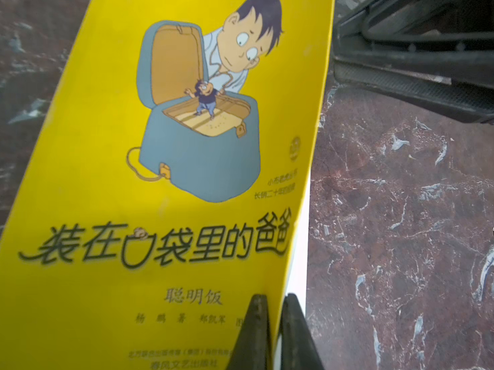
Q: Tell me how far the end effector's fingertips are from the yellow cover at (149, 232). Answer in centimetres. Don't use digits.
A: Seven centimetres.
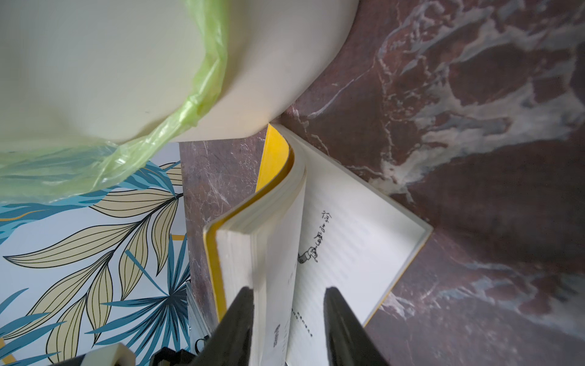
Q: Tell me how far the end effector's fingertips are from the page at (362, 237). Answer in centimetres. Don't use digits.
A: Seven centimetres.
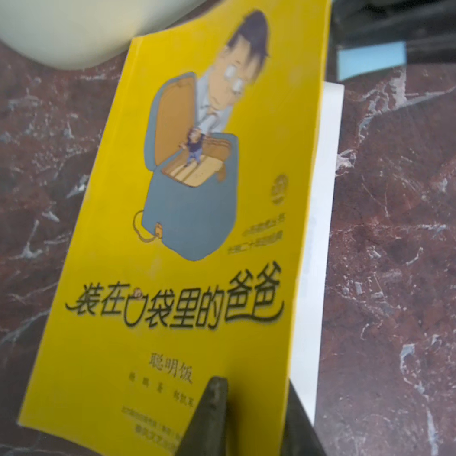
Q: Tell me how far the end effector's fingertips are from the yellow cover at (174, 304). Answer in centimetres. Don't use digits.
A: Four centimetres.
